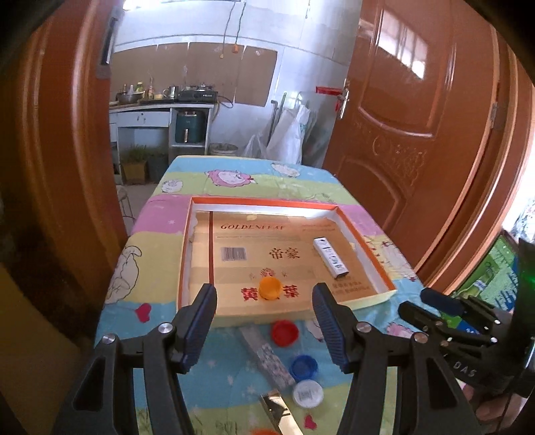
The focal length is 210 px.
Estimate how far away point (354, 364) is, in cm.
6.1
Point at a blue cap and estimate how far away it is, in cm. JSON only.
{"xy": [303, 367], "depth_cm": 18.4}
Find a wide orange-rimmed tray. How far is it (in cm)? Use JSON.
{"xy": [236, 240], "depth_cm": 32.2}
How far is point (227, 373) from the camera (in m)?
0.170
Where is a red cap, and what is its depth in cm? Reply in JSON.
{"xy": [285, 333], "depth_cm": 21.2}
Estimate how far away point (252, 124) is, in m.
1.902
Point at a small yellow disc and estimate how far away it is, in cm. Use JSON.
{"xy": [270, 289], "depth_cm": 25.4}
